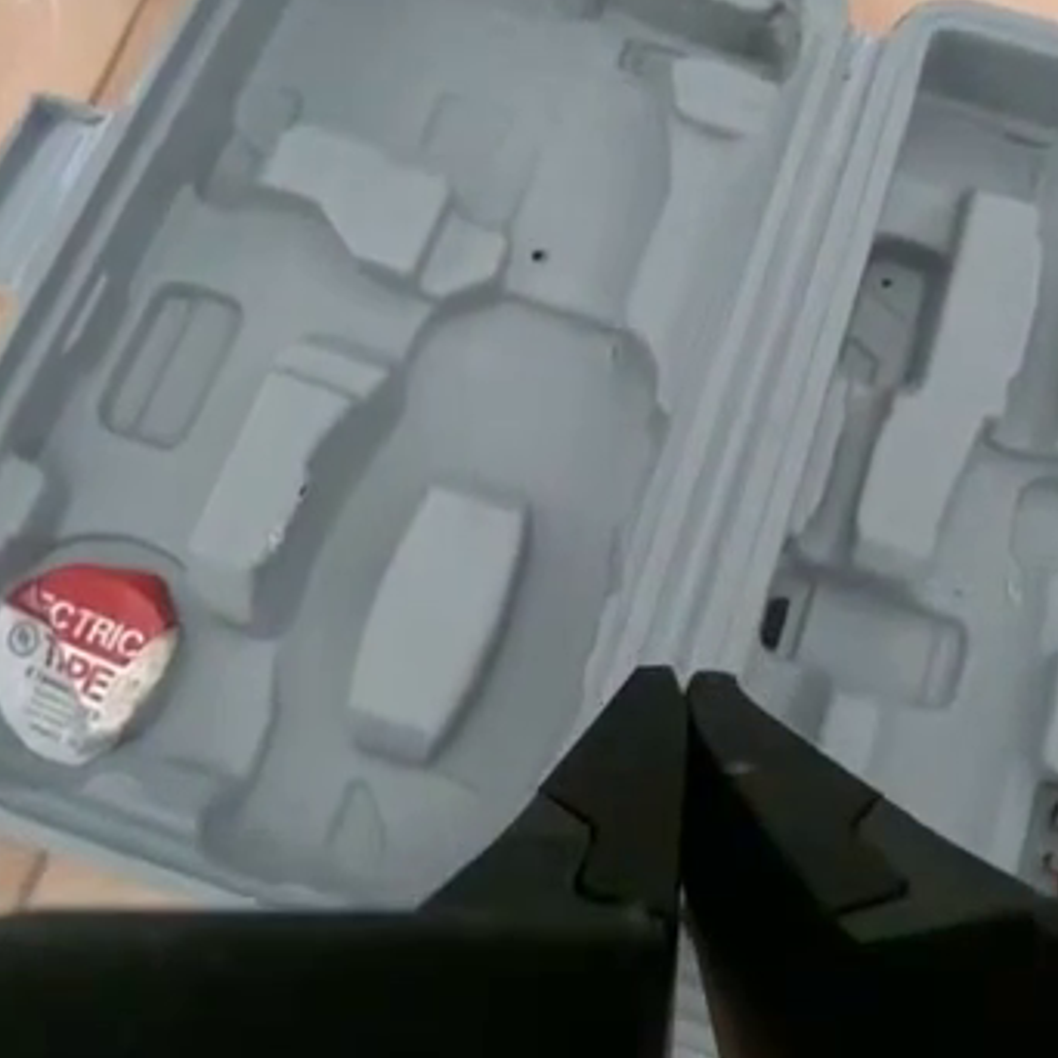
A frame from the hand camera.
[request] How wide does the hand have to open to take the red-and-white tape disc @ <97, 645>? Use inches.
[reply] Approximately 1.2 inches.
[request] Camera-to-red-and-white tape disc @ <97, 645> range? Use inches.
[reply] 6.9 inches, roughly.
